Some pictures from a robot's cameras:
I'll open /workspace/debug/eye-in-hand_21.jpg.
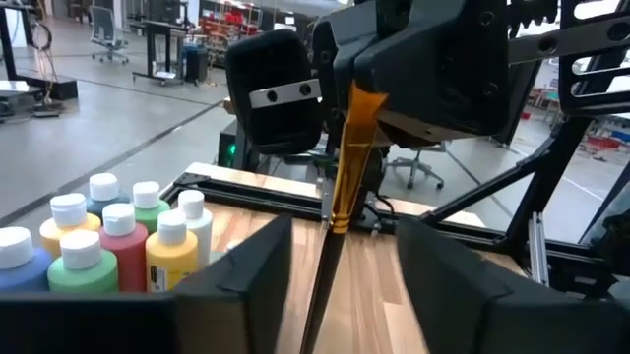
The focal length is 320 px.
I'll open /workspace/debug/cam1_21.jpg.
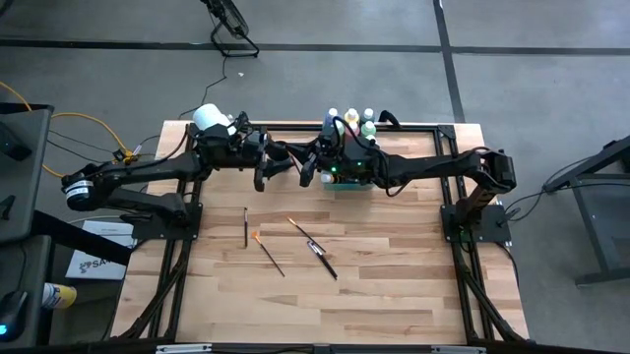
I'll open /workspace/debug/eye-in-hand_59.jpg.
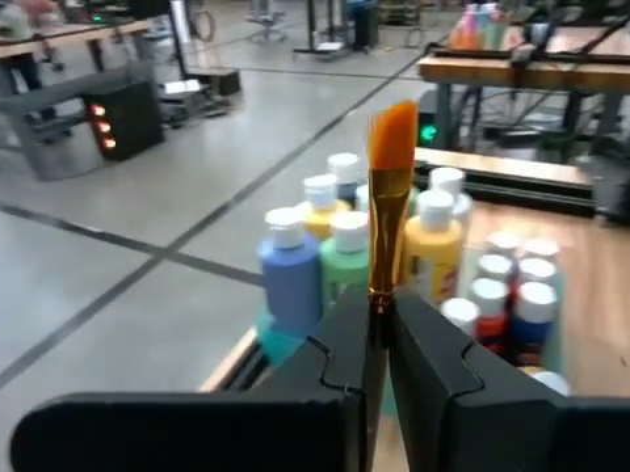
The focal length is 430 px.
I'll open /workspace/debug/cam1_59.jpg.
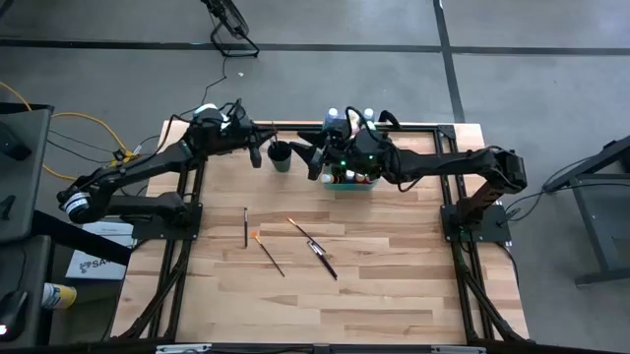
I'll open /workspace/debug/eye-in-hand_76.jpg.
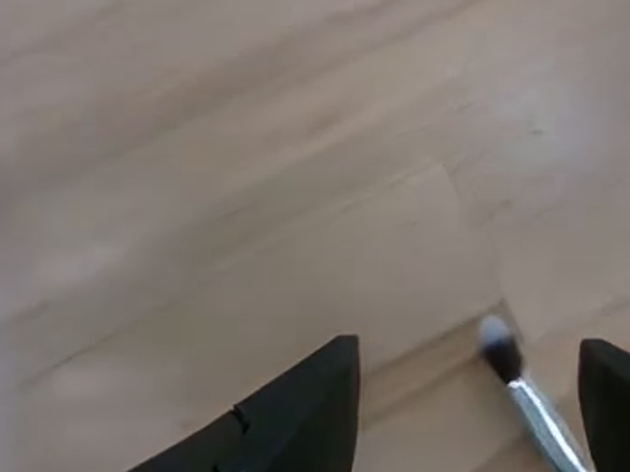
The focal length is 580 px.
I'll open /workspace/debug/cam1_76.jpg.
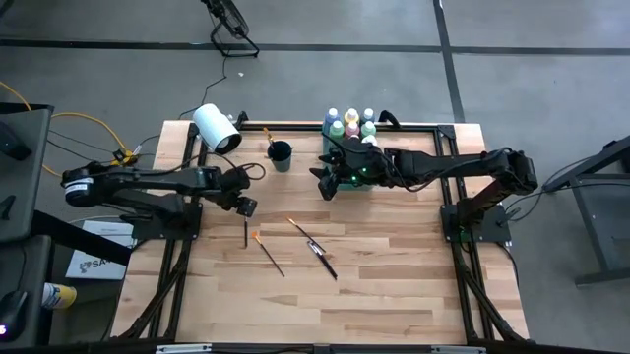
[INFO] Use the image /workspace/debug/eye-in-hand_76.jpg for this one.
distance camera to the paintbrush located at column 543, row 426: 0.11 m
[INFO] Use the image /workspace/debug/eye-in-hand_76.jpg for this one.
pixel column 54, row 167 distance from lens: 0.10 m
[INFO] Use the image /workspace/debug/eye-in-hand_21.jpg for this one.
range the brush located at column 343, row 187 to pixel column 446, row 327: 0.04 m
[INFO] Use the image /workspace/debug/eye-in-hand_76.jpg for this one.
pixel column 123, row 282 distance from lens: 0.10 m
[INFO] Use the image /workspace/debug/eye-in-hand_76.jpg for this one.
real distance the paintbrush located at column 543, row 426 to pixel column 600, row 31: 0.08 m
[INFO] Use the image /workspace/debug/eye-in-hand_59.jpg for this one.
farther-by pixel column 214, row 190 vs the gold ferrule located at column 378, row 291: 2.51 m
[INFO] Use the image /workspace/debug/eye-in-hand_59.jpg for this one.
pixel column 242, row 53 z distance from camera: 5.61 m
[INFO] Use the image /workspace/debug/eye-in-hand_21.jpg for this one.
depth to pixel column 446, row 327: 0.07 m
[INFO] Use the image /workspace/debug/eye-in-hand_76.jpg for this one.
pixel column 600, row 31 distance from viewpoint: 0.10 m
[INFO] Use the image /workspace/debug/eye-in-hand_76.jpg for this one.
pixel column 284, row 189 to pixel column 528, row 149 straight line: 0.05 m
